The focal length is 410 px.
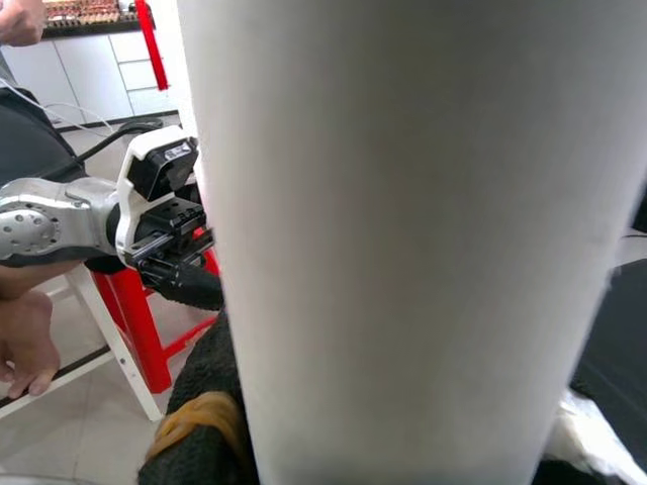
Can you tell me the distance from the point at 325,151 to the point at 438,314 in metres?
0.022

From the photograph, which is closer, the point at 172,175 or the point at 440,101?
the point at 440,101

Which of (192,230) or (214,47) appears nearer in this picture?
(214,47)

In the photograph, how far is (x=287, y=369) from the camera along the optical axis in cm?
5.4

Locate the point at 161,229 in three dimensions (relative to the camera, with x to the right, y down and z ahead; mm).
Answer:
(-111, -6, 275)

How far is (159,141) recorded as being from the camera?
10.56 inches

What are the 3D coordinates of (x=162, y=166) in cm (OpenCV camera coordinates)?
(-10.6, -4.7, 26.3)

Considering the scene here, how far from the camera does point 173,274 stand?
0.282 meters

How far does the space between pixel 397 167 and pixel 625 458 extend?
5.9cm

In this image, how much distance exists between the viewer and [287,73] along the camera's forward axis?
3.9cm

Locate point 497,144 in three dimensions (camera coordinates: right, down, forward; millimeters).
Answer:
(16, -9, 38)

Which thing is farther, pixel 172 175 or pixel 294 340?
pixel 172 175

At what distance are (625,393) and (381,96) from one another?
36.5cm

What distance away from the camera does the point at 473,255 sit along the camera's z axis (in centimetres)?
4.3

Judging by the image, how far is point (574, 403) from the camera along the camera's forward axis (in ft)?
0.208

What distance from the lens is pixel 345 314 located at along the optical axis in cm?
4.8

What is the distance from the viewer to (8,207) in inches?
11.43

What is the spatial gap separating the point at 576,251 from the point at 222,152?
41 mm

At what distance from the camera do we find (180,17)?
4.7cm

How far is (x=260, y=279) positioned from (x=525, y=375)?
3.6 centimetres

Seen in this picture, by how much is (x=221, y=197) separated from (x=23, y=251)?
33.5cm
